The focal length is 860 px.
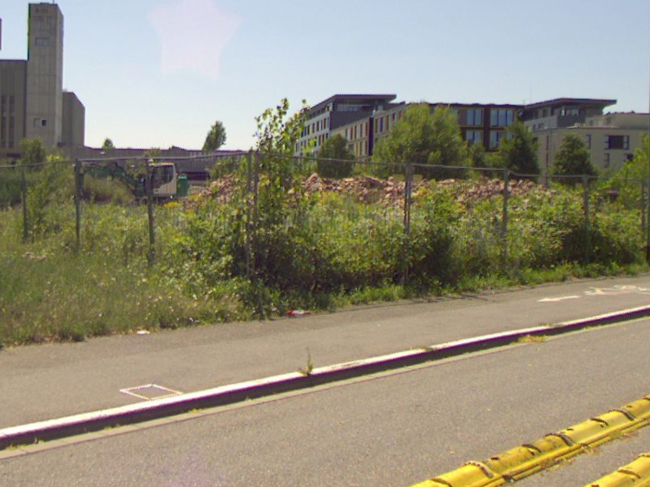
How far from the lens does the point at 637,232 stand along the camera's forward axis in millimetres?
21750

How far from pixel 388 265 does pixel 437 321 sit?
293cm

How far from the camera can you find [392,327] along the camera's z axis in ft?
33.1

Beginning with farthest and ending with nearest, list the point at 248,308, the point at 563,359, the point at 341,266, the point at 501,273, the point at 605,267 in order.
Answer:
the point at 605,267 > the point at 501,273 > the point at 341,266 > the point at 248,308 > the point at 563,359

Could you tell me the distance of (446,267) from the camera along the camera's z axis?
14.9m

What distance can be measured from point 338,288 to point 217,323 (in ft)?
10.4

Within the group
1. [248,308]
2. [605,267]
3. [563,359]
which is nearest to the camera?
[563,359]

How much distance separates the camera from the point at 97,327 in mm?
8550

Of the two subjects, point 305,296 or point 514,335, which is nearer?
point 514,335

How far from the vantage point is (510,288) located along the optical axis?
14894mm

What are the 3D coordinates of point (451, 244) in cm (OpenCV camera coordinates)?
(199, 1, 1502)

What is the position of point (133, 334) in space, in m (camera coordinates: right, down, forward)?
(-1.94, 0.91, 8.64)

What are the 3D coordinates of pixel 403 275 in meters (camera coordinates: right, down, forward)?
(1.15, 0.47, 14.14)

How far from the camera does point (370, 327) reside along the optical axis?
1011 cm

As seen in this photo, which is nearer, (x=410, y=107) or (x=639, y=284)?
(x=639, y=284)

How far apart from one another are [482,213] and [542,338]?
9.58 m

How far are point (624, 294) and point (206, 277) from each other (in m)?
7.50

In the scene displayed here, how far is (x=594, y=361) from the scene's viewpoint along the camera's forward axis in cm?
913

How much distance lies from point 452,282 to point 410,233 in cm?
119

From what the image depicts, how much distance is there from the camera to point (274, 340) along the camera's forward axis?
888 centimetres

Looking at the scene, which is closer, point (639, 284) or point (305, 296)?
point (305, 296)

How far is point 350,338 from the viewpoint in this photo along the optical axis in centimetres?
923

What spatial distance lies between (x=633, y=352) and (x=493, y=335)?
135cm
